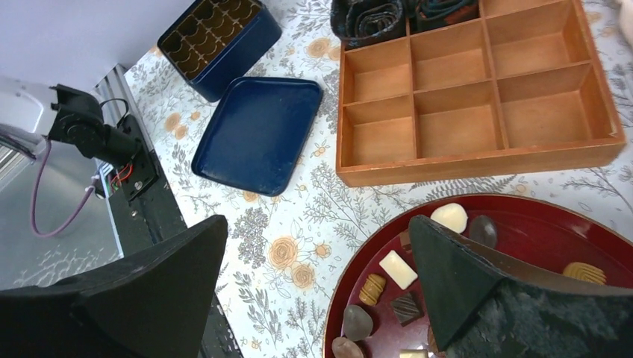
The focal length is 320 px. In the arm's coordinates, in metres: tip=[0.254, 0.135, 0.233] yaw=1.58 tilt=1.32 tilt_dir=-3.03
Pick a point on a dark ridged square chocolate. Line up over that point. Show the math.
Dark ridged square chocolate: at (405, 306)
Going straight down, the gripper lands at: (399, 280)
Error right in the picture ≈ 0.003 m
Error up in the picture ≈ -0.025 m
Picture right, in the arm's axes = (cos(yaw), sin(yaw)) = (cos(1.58), sin(1.58)) = (-0.009, 1.000)
Picture up, in the arm's axes = (-sin(yaw), cos(yaw)) = (-1.000, -0.009)
Move = error right · picture right + error up · picture up = 0.003 · (-0.009, 1.000) + (-0.025) · (-1.000, -0.009) = (0.025, 0.003) m
New position = tip + move = (0.254, 0.135) + (0.025, 0.003) = (0.279, 0.138) m
Distance to move = √(0.025² + 0.003²) = 0.025 m
Lined up before moving (within 0.02 m)? 0.025 ≥ 0.02, so no
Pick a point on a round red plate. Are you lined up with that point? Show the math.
Round red plate: at (548, 236)
Going straight down, the gripper lands at: (399, 280)
Error right in the picture ≈ 0.139 m
Error up in the picture ≈ 0.033 m
Picture right, in the arm's axes = (cos(yaw), sin(yaw)) = (cos(1.58), sin(1.58)) = (-0.009, 1.000)
Picture up, in the arm's axes = (-sin(yaw), cos(yaw)) = (-1.000, -0.009)
Move = error right · picture right + error up · picture up = 0.139 · (-0.009, 1.000) + 0.033 · (-1.000, -0.009) = (-0.034, 0.139) m
New position = tip + move = (0.254, 0.135) + (-0.034, 0.139) = (0.220, 0.274) m
Distance to move = √((-0.034)² + 0.139²) = 0.143 m
Lined up (within 0.02 m)? 0.143 ≥ 0.02, so no
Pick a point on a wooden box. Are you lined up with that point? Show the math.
Wooden box: at (475, 98)
Going straight down, the gripper lands at: (399, 280)
Error right in the picture ≈ 0.106 m
Error up in the picture ≈ 0.191 m
Picture right, in the arm's axes = (cos(yaw), sin(yaw)) = (cos(1.58), sin(1.58)) = (-0.009, 1.000)
Picture up, in the arm's axes = (-sin(yaw), cos(yaw)) = (-1.000, -0.009)
Move = error right · picture right + error up · picture up = 0.106 · (-0.009, 1.000) + 0.191 · (-1.000, -0.009) = (-0.192, 0.104) m
New position = tip + move = (0.254, 0.135) + (-0.192, 0.104) = (0.062, 0.239) m
Distance to move = √((-0.192)² + 0.104²) = 0.218 m
Lined up (within 0.02 m)? 0.218 ≥ 0.02, so no
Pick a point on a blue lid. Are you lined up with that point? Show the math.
Blue lid: at (257, 130)
Going straight down, the gripper lands at: (399, 280)
Error right in the picture ≈ -0.195 m
Error up in the picture ≈ 0.237 m
Picture right, in the arm's axes = (cos(yaw), sin(yaw)) = (cos(1.58), sin(1.58)) = (-0.009, 1.000)
Picture up, in the arm's axes = (-sin(yaw), cos(yaw)) = (-1.000, -0.009)
Move = error right · picture right + error up · picture up = -0.195 · (-0.009, 1.000) + 0.237 · (-1.000, -0.009) = (-0.235, -0.197) m
New position = tip + move = (0.254, 0.135) + (-0.235, -0.197) = (0.019, -0.062) m
Distance to move = √((-0.235)² + (-0.197)²) = 0.307 m
Lined up (within 0.02 m)? 0.307 ≥ 0.02, so no
